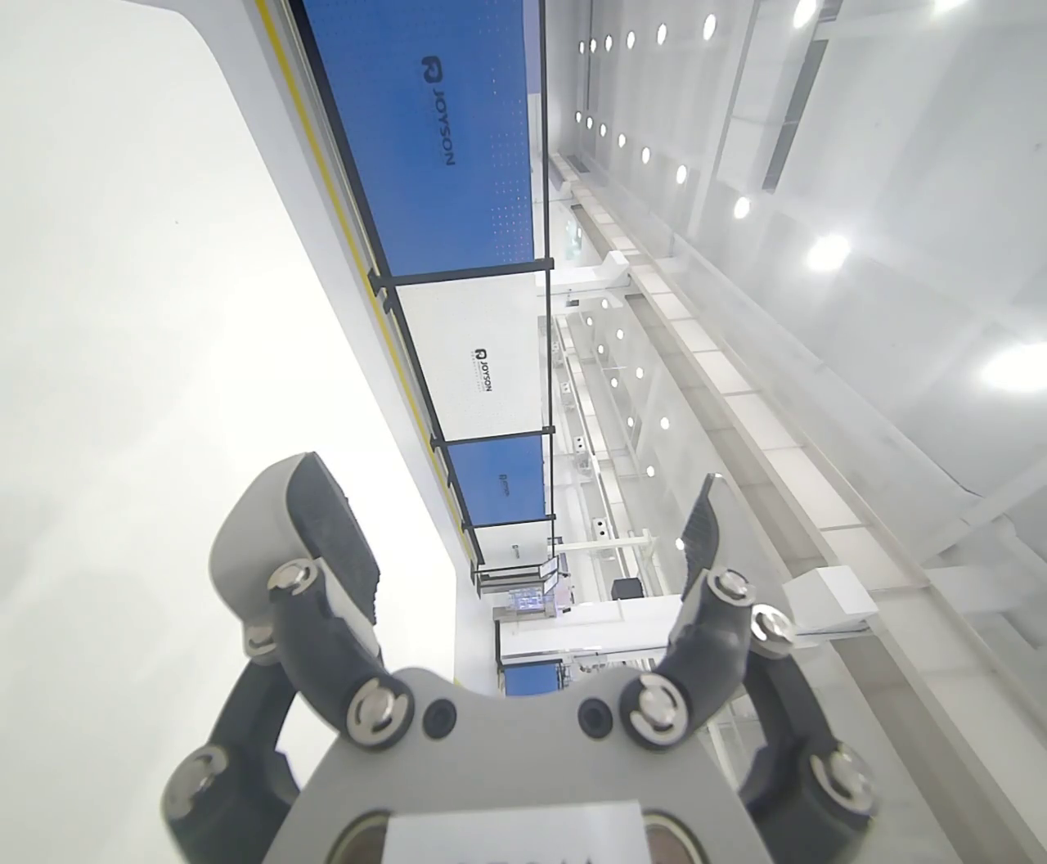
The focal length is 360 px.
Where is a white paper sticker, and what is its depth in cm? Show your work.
Location: (579, 832)
Opposite edges: (387, 832), (644, 832)
Span in the image = 644 - 387 = 257 px
True span ≈ 3.3 cm
Depth = focal length * true span / span in the image = 360 * 3.3 / 257 = 4.6 cm
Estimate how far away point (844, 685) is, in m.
2.624
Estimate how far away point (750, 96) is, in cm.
337.8
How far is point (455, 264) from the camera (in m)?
1.367
